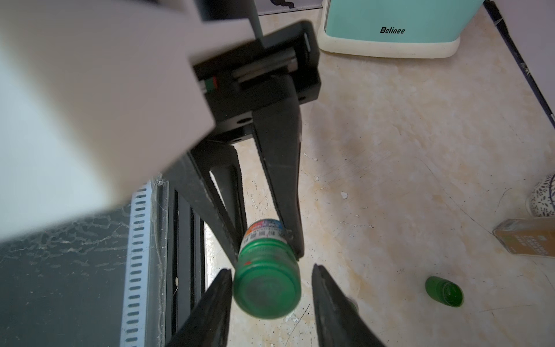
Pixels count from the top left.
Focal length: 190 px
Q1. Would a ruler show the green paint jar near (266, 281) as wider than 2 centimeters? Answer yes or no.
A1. yes

